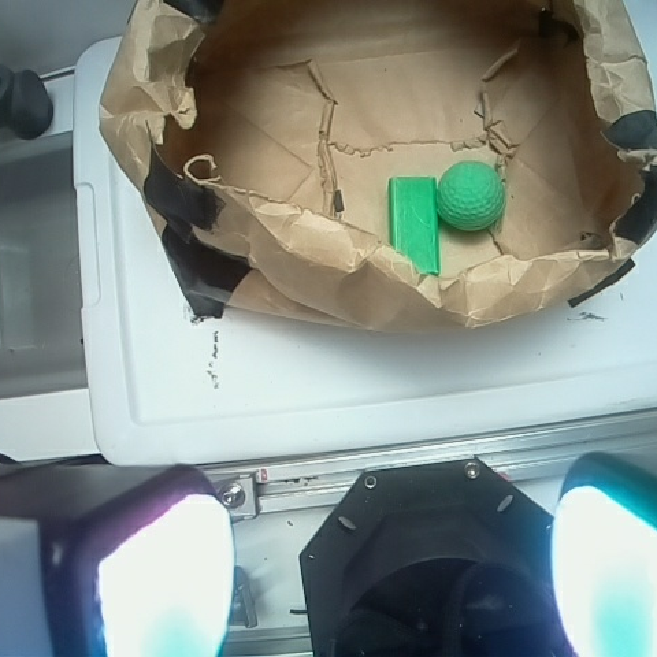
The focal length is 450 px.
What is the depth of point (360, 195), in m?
0.299
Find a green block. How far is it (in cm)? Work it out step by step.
Location: (412, 221)
Edge pixels: (389, 227), (438, 225)
Size in pixels = √((438 − 389)² + (227 − 225)²) = 49 px
Real size ≈ 3.1 cm
Distance from the camera = focal length × real size / size in pixels = 450 × 3.1 / 49 = 28.5 cm
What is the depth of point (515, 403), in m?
0.288
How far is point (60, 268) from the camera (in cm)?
31.6
